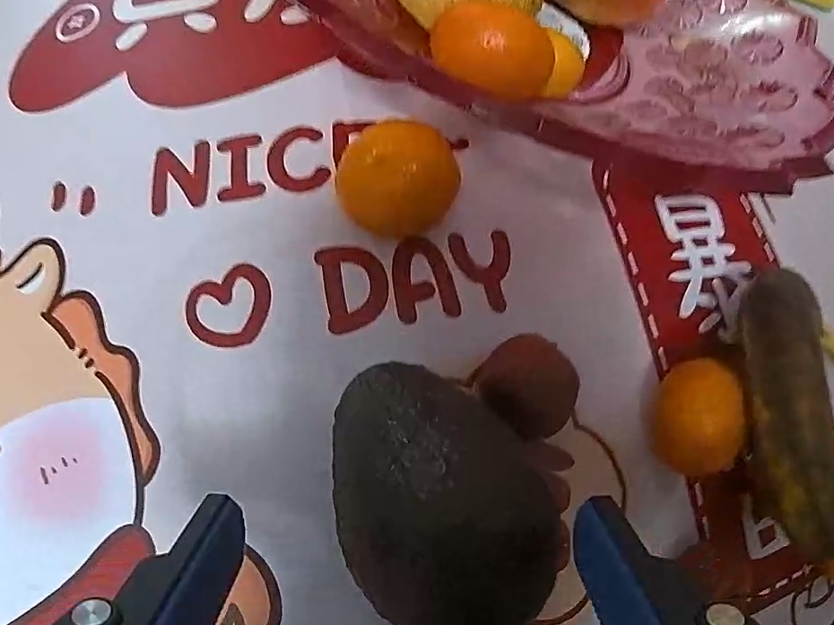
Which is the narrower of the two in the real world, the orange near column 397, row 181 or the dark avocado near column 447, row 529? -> the orange
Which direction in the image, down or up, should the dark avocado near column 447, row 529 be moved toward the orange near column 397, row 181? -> up
